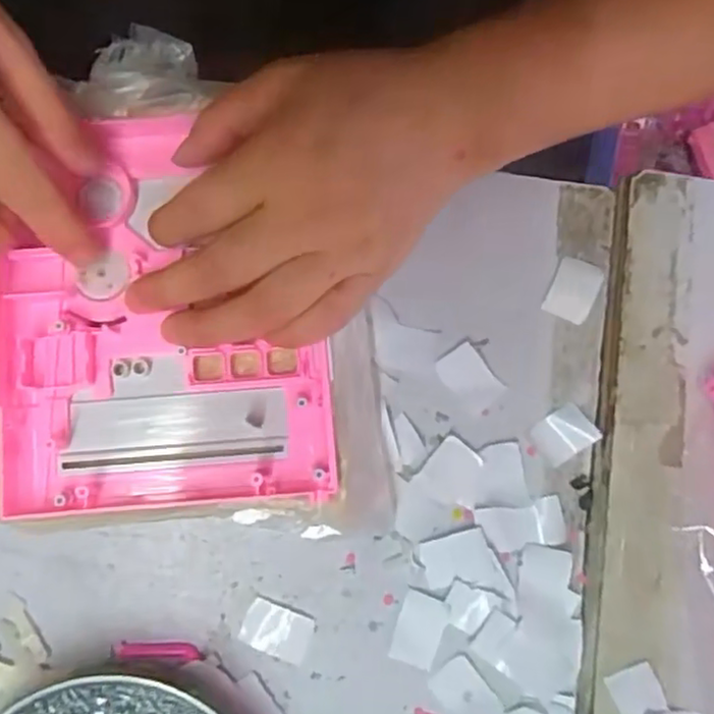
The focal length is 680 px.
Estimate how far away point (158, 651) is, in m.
0.289
